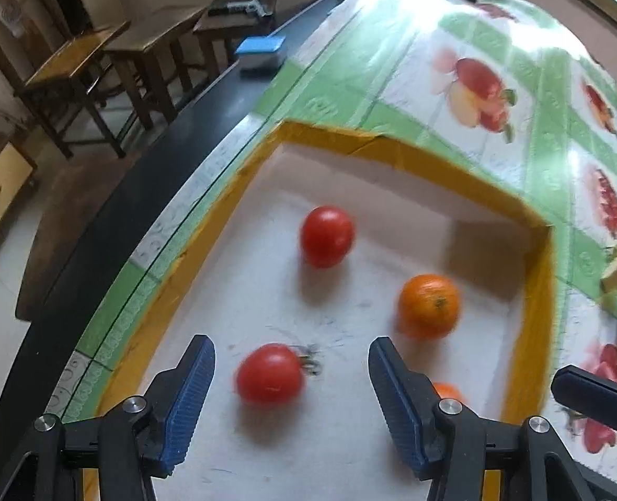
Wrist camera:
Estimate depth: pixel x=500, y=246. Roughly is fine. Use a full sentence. Relative to the camera, pixel x=500, y=246 sits at a depth of 19 cm.
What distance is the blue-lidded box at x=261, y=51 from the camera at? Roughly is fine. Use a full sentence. In this image, the depth of the blue-lidded box at x=261, y=51 is roughly 25 cm.
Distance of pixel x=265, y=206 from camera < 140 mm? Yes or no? No
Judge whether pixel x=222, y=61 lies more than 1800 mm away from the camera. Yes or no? No
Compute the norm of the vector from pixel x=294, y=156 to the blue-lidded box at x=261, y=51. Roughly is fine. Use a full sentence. Between pixel x=294, y=156 and the blue-lidded box at x=261, y=51, the distance is 13 cm.
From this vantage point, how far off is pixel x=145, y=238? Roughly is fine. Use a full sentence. From the viewpoint of this photo, pixel x=145, y=238 is 16 cm away.
